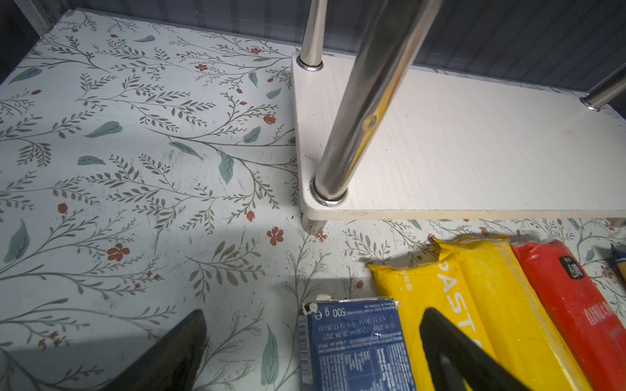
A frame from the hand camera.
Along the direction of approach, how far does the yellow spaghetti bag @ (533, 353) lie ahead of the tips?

About 41 millimeters.

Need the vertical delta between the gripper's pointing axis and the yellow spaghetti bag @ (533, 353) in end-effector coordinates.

A correction of 99 millimeters down.

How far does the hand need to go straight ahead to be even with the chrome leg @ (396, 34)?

30 millimeters along the approach axis.

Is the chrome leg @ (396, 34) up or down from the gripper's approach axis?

It's up in the gripper's frame.

